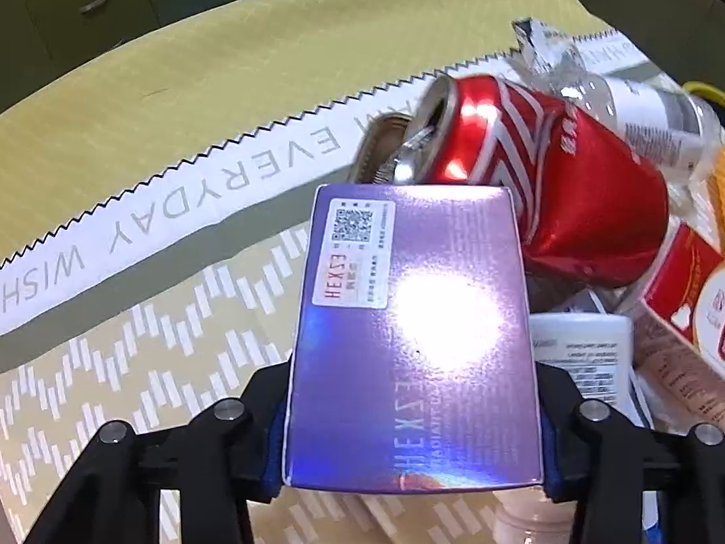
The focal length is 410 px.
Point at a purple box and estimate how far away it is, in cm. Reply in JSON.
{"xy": [411, 329], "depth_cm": 8.5}
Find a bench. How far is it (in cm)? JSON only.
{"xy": [151, 211], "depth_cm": 18.4}
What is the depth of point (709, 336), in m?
0.127
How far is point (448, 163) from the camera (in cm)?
12.3
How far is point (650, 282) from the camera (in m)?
0.136
